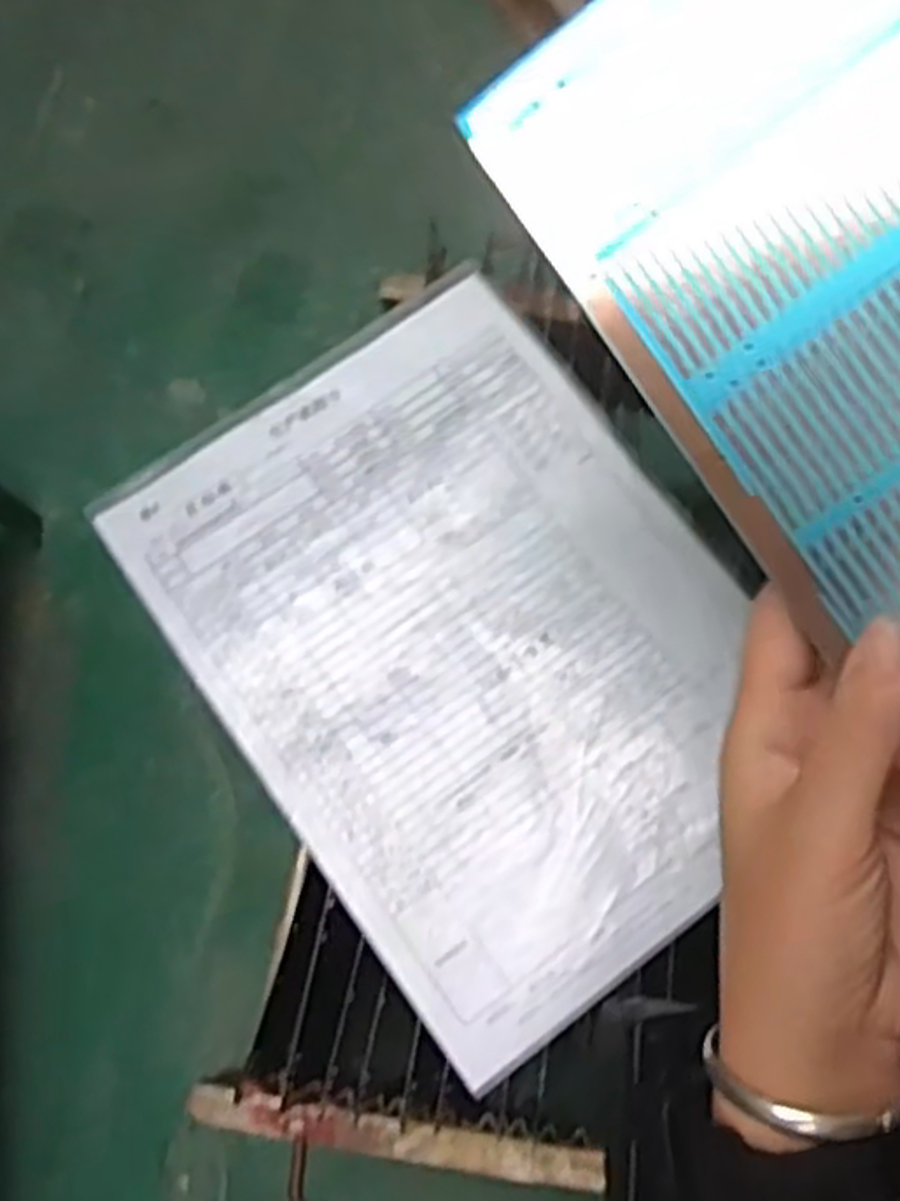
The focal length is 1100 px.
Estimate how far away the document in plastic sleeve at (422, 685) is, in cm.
47.4
